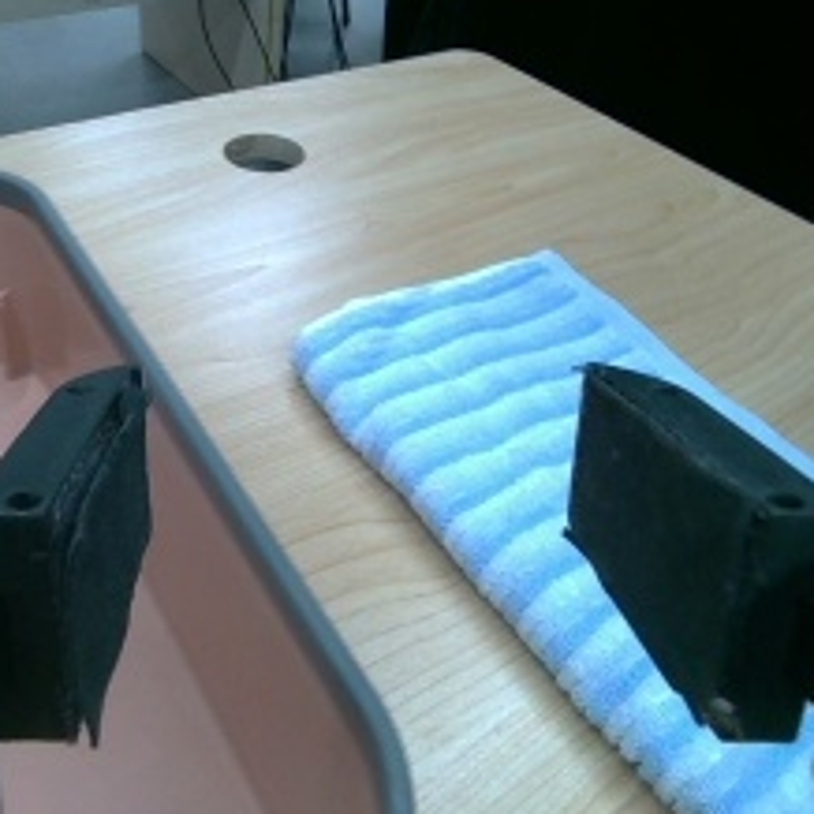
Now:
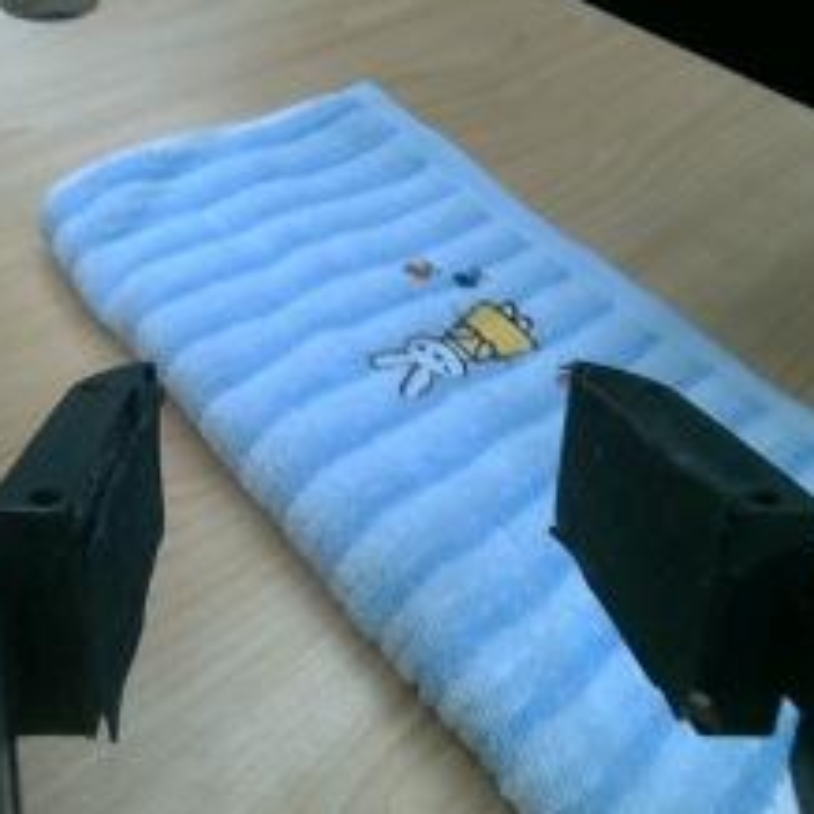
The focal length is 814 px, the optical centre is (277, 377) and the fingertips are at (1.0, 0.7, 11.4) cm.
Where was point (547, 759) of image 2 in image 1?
[691, 768]
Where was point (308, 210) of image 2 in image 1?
[510, 360]
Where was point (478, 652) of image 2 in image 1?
[635, 690]
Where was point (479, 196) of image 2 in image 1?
[649, 354]
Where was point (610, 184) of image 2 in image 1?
[757, 349]
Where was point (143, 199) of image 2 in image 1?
[380, 343]
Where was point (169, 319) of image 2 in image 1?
[414, 447]
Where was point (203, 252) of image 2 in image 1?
[432, 391]
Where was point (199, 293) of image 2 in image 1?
[435, 426]
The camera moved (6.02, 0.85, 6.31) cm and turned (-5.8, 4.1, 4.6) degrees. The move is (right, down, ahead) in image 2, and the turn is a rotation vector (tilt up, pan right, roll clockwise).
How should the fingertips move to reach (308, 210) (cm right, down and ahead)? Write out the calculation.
In image 1: (510, 360)
Lens distortion: small
Without the rotation = (510, 360) rotated by (5.8, -4.1, -4.6) degrees = (444, 262)
Shift in x = 444 - 308 = 136 px
Pixels from centre = 444 - 277 = 167 px
Depth = (focal length × move right - pixels from centre × move ahead) / shift = (814 × 6.02 - 167 × 6.31) / 136 = (4900.28 - 1053.77) / 136 = 3846.51 / 136 = 28.3 cm
Right of the camera = (x - centre x) × depth / focal length = (308 - 277) × 28.3 / 814 = 1.1 cm
Down from the camera = (y - centre y) × depth / focal length = (210 - 377) × 28.3 / 814 = -5.8 cm
Offset = (right, down, depth) - fingertips = (1.1, -5.8, 28.3) - (1.0, 0.7, 11.4) = (0.1, -6.5, 16.9) cm
Is that point where the fingertips would close? no
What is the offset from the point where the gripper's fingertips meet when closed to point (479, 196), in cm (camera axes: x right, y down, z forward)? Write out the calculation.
In image 1: (649, 354)
Lens distortion: small
Without the rotation = (649, 354) rotated by (5.8, -4.1, -4.6) degrees = (578, 246)
Shift in x = 578 - 479 = 99 px
Pixels from centre = 578 - 277 = 301 px
Depth = (focal length × move right - pixels from centre × move ahead) / shift = (814 × 6.02 - 301 × 6.31) / 99 = (4900.28 - 1899.31) / 99 = 3000.97 / 99 = 30.3 cm
Right of the camera = (x - centre x) × depth / focal length = (479 - 277) × 30.3 / 814 = 7.5 cm
Down from the camera = (y - centre y) × depth / focal length = (196 - 377) × 30.3 / 814 = -6.7 cm
Offset = (right, down, depth) - fingertips = (7.5, -6.7, 30.3) - (1.0, 0.7, 11.4) = (6.5, -7.4, 18.9) cm
Is that point where the fingertips would close? no
